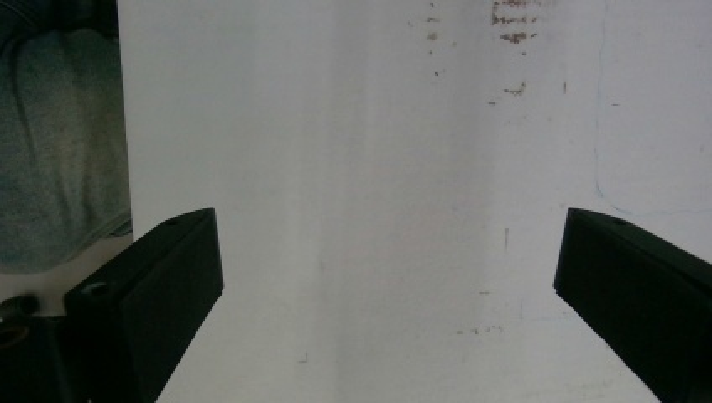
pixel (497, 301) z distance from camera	24.8 cm
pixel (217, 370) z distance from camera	23.2 cm
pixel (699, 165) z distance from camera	25.4 cm
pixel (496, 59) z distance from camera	23.0 cm
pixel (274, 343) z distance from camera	23.4 cm
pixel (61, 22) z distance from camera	33.2 cm
